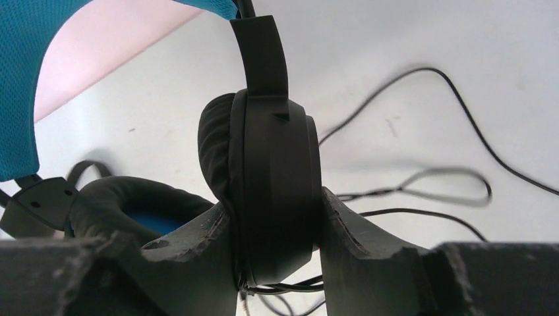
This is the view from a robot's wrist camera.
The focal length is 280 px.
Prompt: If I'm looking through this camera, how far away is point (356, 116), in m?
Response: About 0.38m.

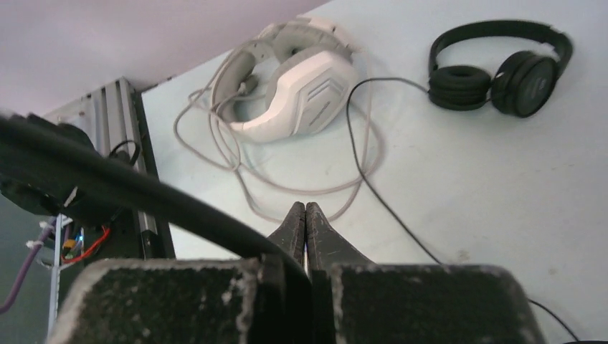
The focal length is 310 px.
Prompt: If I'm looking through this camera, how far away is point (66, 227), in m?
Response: About 0.42m.

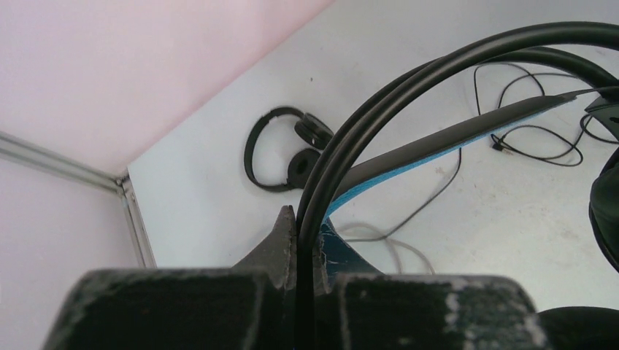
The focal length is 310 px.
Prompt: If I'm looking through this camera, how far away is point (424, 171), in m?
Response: About 0.48m.

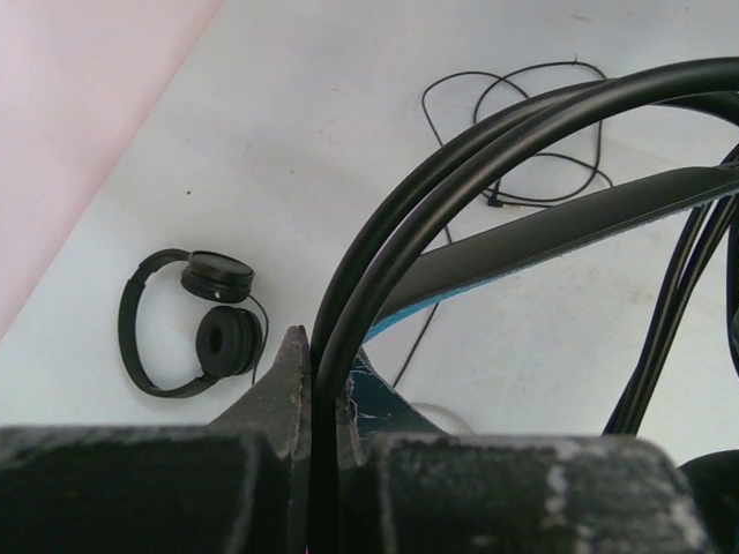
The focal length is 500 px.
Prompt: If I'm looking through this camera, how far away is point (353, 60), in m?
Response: About 0.55m.

